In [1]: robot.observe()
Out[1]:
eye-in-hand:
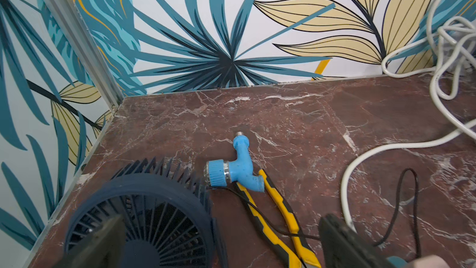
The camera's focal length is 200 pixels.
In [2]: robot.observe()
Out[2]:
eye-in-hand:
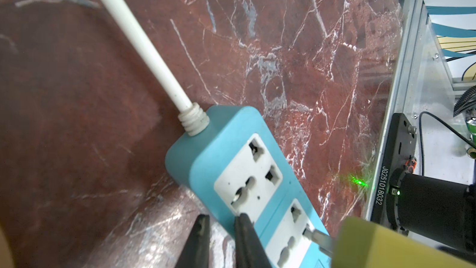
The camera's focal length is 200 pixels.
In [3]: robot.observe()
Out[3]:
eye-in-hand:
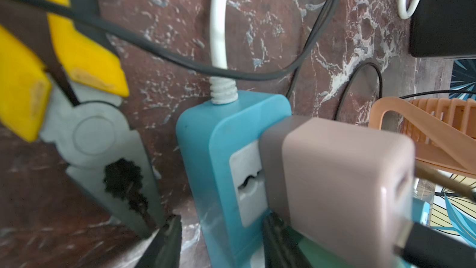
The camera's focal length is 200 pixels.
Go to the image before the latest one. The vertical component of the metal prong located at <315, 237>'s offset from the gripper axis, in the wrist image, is 0.029m down.
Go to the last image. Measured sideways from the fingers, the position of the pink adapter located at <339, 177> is 0.045m to the right.
